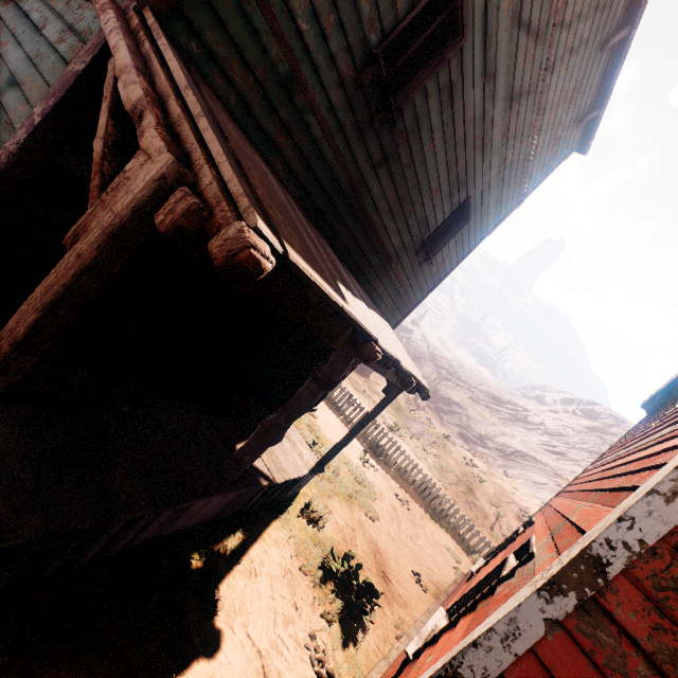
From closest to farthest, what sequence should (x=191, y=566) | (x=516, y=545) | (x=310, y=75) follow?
(x=310, y=75), (x=191, y=566), (x=516, y=545)

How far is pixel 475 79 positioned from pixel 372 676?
7.73 m

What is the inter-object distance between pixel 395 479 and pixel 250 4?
1424 centimetres

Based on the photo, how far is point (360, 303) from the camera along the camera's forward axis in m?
3.92

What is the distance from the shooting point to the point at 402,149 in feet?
16.2

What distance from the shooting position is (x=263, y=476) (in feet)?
17.2

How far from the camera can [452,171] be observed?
6.14 m

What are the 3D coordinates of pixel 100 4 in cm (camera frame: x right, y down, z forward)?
(-153, -214, 217)

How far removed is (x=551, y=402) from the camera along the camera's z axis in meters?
64.9

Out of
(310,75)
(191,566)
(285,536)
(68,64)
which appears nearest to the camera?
(68,64)

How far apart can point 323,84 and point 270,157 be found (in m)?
0.91

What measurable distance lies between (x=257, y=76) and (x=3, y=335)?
297 cm

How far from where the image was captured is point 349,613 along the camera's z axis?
5742 millimetres

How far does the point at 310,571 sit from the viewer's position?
228 inches

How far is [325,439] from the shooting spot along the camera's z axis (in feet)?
37.3

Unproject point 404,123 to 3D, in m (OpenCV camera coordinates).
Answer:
(0.89, -2.95, 4.64)

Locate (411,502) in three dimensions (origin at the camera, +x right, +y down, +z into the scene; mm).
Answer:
(2788, 6288, 13023)

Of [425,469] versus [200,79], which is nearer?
[200,79]

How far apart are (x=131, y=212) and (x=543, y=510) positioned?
8.68 metres

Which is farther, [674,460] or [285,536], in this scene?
[285,536]

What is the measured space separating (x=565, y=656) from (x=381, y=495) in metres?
10.4

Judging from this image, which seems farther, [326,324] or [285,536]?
[285,536]

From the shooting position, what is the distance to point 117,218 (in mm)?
1499
